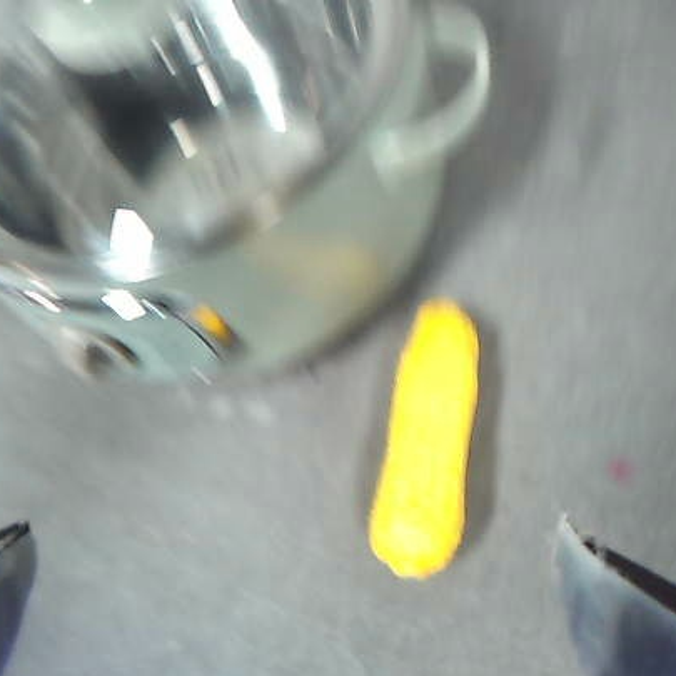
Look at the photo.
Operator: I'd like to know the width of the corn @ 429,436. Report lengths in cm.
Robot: I'd estimate 4.1 cm.
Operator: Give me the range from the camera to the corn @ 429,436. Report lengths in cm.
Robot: Roughly 35.5 cm from the viewpoint.
